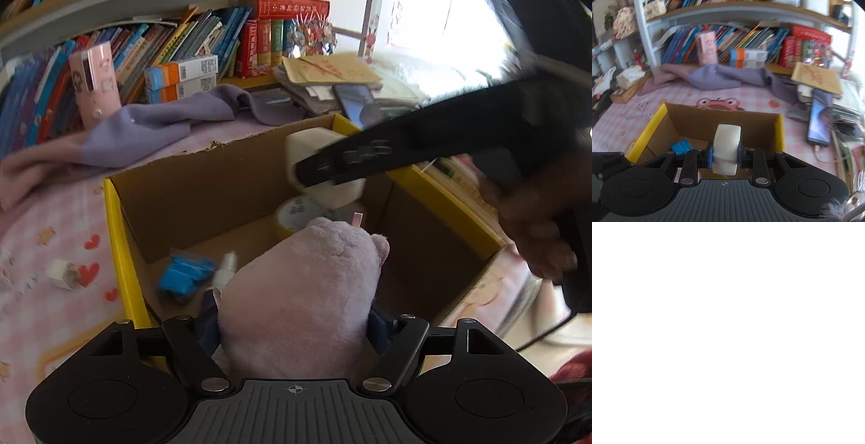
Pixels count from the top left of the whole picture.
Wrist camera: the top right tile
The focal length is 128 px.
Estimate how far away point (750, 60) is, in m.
0.483
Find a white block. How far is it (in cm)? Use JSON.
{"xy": [727, 150], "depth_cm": 11.2}
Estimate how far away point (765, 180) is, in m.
0.056
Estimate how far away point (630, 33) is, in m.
0.437
